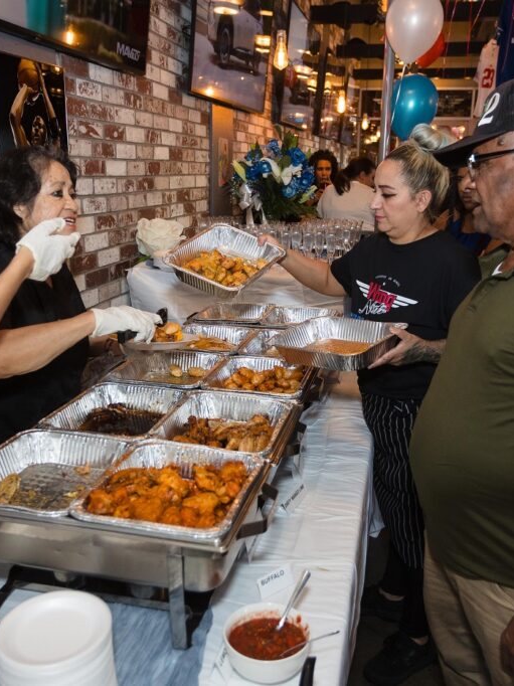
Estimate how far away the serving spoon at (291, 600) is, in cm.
122.6
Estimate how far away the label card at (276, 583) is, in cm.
137.3
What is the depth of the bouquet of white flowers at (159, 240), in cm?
326.7
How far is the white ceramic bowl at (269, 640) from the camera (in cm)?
107.4
